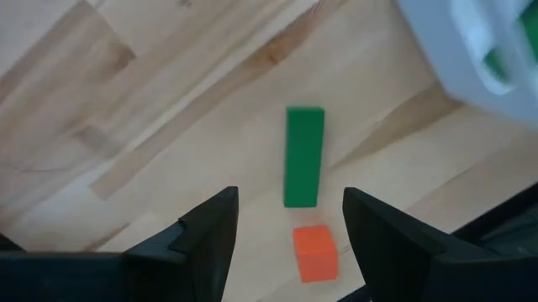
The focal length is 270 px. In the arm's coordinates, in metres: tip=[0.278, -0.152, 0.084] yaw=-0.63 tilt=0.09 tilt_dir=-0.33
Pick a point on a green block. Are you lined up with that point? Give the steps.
Green block: at (303, 157)
Spot straight below the gripper: (274, 137)
Offset right in the picture ≈ 0.021 m
Offset up in the picture ≈ -0.012 m
Picture right, in the arm's axes = (cos(yaw), sin(yaw)) = (cos(-0.63), sin(-0.63)) = (0.808, -0.589)
Picture up, in the arm's axes = (-sin(yaw), cos(yaw)) = (0.589, 0.808)
Move = offset right * picture right + offset up * picture up = 0.021 * (0.808, -0.589) + (-0.012) * (0.589, 0.808) = (0.010, -0.022) m
Goal = tip + move = (0.278, -0.152) + (0.010, -0.022) = (0.288, -0.174) m
Length of the move = sqrt(0.010^2 + (-0.022)^2) = 0.024 m
Lined up (within 0.02 m)? 0.024 >= 0.02, so no
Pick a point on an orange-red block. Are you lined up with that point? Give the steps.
Orange-red block: at (315, 251)
Spot straight below the gripper: (274, 137)
Offset right in the picture ≈ 0.029 m
Offset up in the picture ≈ -0.083 m
Picture right, in the arm's axes = (cos(yaw), sin(yaw)) = (cos(-0.63), sin(-0.63)) = (0.808, -0.589)
Picture up, in the arm's axes = (-sin(yaw), cos(yaw)) = (0.589, 0.808)
Move = offset right * picture right + offset up * picture up = 0.029 * (0.808, -0.589) + (-0.083) * (0.589, 0.808) = (-0.025, -0.084) m
Goal = tip + move = (0.278, -0.152) + (-0.025, -0.084) = (0.253, -0.236) m
Length of the move = sqrt((-0.025)^2 + (-0.084)^2) = 0.088 m
Lined up (within 0.02 m)? 0.088 >= 0.02, so no
